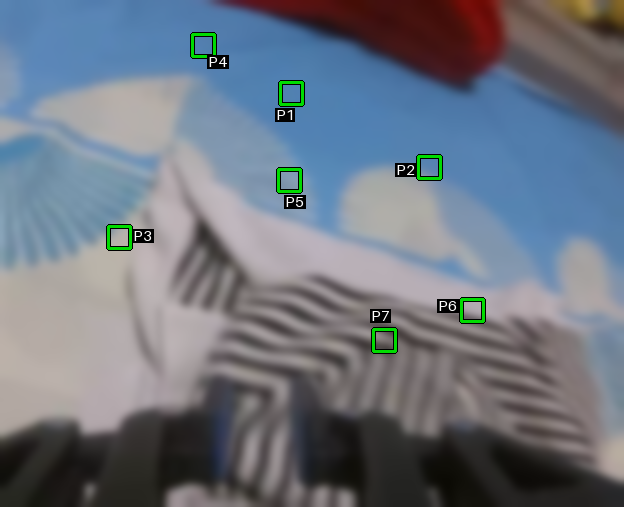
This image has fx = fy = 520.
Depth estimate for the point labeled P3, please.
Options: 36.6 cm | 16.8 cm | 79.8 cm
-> 36.6 cm
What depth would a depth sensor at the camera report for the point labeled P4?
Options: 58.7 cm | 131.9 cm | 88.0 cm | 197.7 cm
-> 58.7 cm
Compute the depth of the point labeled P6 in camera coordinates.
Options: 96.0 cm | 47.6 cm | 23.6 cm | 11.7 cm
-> 47.6 cm
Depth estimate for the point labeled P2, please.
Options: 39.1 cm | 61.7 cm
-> 61.7 cm
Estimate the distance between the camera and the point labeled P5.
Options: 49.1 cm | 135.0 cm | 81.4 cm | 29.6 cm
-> 49.1 cm
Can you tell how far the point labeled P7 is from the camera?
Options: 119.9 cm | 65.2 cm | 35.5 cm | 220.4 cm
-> 35.5 cm
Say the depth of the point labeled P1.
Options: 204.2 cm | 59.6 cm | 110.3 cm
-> 59.6 cm
